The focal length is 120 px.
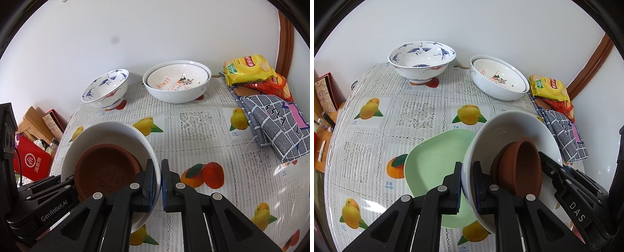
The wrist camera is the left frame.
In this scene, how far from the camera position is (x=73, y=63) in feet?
1.152

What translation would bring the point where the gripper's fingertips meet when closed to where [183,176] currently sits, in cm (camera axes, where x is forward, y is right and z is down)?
(7.9, 4.7, 4.7)

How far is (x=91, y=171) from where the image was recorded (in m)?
0.112

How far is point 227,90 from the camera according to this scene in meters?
0.321

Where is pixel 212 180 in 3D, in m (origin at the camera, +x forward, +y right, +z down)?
(0.190, 0.101, 0.089)

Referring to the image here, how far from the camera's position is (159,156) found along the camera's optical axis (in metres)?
0.242

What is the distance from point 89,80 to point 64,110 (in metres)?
0.318

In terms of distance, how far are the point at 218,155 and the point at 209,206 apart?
17.8 centimetres

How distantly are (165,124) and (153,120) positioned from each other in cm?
3.2

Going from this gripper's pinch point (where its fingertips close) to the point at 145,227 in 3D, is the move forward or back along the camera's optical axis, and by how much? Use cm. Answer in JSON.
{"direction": "forward", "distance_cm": 3.4}

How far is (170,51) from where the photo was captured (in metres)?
0.346

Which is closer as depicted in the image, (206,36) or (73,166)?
(73,166)

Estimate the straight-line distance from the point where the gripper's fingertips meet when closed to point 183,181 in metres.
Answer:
0.102

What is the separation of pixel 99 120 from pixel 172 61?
1.053 feet

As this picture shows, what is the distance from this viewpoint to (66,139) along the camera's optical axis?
0.348 metres

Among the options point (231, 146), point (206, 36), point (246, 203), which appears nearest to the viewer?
point (246, 203)

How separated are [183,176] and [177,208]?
15.2cm

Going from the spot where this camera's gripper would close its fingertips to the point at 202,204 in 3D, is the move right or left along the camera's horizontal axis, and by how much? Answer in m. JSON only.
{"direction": "right", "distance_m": 0.028}

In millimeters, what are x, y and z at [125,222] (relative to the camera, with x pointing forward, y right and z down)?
(46, -16, 46)

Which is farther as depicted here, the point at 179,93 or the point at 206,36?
the point at 206,36

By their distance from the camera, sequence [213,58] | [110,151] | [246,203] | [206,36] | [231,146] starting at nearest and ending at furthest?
[110,151] → [246,203] → [231,146] → [206,36] → [213,58]

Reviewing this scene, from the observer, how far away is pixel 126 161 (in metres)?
0.117

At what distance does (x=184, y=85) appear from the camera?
348mm

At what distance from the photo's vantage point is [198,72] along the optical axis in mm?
327

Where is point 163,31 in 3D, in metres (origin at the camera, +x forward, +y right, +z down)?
(0.288, 0.017, -0.331)

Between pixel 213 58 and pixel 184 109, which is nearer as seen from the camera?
pixel 184 109

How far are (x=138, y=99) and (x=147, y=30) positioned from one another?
0.246m
